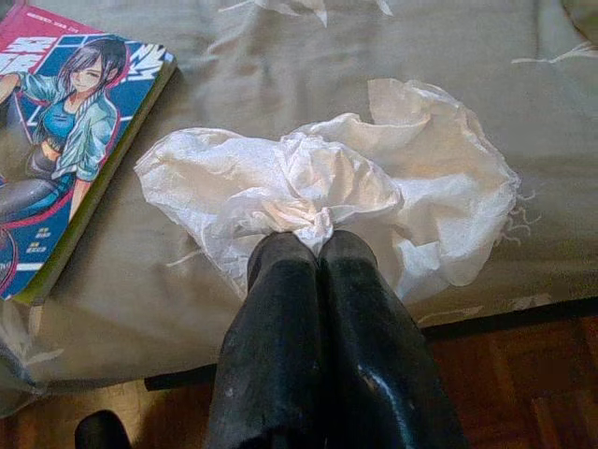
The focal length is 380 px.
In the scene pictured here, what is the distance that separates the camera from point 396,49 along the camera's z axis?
31.7 centimetres

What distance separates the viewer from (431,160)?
134 millimetres

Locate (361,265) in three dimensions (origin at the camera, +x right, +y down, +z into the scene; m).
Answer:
(0.011, 0.008, 0.071)

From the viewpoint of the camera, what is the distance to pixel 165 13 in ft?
1.052

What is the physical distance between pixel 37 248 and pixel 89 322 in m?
0.066

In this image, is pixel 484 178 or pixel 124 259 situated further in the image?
pixel 124 259

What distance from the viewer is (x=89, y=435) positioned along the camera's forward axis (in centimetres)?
60.8

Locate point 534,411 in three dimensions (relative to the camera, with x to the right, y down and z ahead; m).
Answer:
(0.440, 0.352, 0.706)

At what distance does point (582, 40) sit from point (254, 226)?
36.4cm

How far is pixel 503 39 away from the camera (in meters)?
0.320

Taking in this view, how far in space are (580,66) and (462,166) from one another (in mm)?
279

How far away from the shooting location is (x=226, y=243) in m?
0.110

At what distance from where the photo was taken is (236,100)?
11.93 inches

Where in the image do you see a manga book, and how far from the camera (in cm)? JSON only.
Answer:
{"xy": [64, 141], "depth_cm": 27.7}

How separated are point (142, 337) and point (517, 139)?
1.092 feet

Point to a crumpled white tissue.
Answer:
[392,178]

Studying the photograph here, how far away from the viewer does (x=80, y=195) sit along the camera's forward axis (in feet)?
0.866

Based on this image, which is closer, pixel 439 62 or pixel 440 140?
pixel 440 140

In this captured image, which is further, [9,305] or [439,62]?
[439,62]
